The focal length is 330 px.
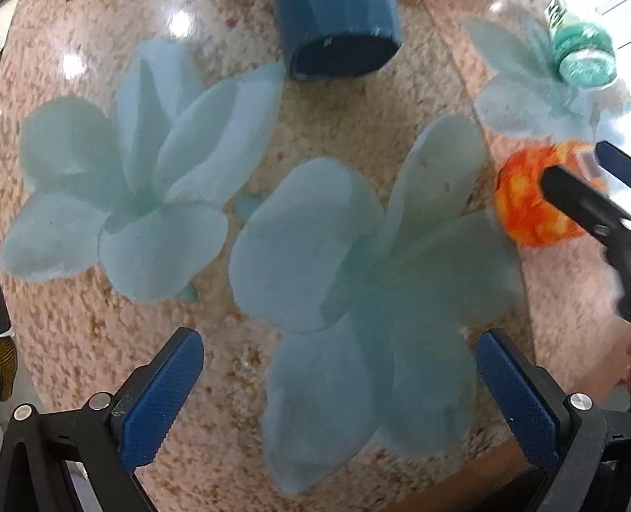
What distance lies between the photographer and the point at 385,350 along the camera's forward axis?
0.173 m

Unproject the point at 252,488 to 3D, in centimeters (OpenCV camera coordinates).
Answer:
(-4.2, 14.1, 16.0)

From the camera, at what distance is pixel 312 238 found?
0.166m

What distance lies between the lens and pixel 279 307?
6.43 inches

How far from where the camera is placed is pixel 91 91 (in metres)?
0.143

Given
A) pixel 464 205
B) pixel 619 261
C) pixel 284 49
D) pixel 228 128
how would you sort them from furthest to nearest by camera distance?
pixel 464 205 > pixel 228 128 > pixel 284 49 > pixel 619 261

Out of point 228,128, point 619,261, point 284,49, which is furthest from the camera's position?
point 228,128

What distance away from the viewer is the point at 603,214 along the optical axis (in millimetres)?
93

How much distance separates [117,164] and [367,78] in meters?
0.149

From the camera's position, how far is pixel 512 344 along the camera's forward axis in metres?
0.089

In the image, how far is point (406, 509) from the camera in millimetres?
177

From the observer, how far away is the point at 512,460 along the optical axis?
193 mm

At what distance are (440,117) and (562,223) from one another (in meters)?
0.098

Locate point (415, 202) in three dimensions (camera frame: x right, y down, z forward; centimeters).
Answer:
(5.5, -3.0, 17.5)

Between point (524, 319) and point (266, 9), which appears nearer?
point (266, 9)

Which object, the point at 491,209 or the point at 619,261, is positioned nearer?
the point at 619,261

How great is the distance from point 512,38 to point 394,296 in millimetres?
238

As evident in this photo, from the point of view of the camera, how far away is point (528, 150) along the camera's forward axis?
0.154 m

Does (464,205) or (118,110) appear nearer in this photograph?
(118,110)

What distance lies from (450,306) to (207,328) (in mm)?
135

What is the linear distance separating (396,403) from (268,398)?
74 mm

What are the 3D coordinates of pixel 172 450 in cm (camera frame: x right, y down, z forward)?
(-8.4, 11.3, 15.3)

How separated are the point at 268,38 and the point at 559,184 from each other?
0.572ft
